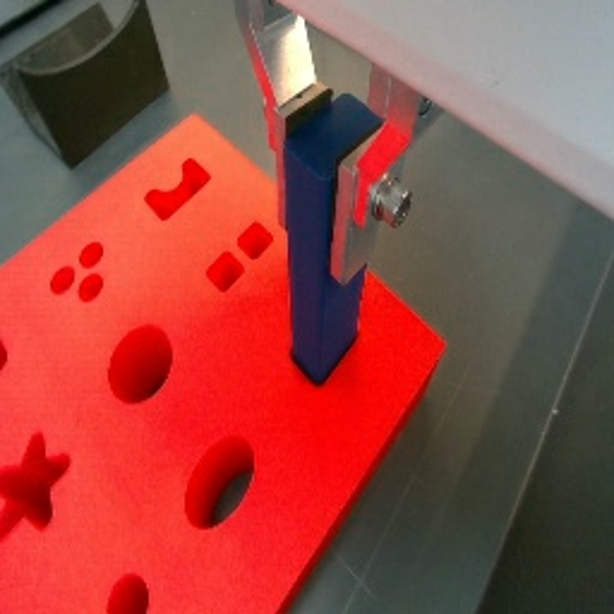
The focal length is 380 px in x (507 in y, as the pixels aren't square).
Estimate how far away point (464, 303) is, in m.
0.273
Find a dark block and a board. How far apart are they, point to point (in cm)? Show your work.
Dark block: at (85, 87), depth ≈ 32.8 cm
Board: at (363, 396), depth ≈ 19.7 cm
Difference across the image ≈ 28.7 cm
Depth difference = 32.8 - 19.7 = 13.1 cm
Total distance = √(difference across the image² + depth difference²) = √(28.7² + 13.1²) = 31.5 cm
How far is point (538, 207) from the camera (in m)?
0.306
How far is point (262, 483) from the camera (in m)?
0.180
